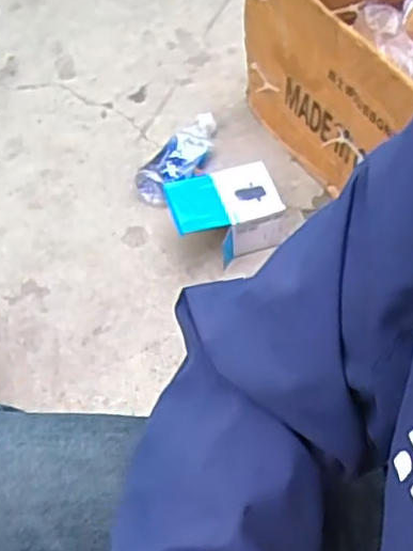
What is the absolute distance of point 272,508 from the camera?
346mm

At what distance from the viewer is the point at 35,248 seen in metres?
1.196

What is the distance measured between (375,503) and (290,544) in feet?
0.373

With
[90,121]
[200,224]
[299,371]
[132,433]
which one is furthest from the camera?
[90,121]

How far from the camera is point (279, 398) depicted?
355 mm

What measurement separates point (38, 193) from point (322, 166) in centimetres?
50.0

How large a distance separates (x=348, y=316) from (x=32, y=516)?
8.46 inches

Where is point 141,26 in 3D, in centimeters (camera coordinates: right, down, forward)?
(-13.1, -50.0, 148.8)

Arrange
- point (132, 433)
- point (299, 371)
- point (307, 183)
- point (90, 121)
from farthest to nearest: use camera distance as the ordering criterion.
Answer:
point (90, 121)
point (307, 183)
point (132, 433)
point (299, 371)

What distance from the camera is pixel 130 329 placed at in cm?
108.1

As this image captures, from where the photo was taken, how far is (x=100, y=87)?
4.623 ft

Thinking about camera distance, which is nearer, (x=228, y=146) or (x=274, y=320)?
(x=274, y=320)

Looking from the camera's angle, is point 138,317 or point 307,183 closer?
point 138,317

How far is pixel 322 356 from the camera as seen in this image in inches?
13.27

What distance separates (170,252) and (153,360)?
0.198 metres

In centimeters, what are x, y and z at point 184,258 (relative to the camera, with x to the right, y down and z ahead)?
(-3.6, -2.5, 116.3)

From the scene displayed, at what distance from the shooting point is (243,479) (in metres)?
0.348

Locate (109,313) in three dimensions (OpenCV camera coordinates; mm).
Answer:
(-149, 60, 1087)

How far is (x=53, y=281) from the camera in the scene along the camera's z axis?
1158 mm

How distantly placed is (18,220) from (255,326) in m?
0.950

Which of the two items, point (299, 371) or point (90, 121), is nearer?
point (299, 371)

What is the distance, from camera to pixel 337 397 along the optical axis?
343 mm

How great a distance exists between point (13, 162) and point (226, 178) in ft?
1.429
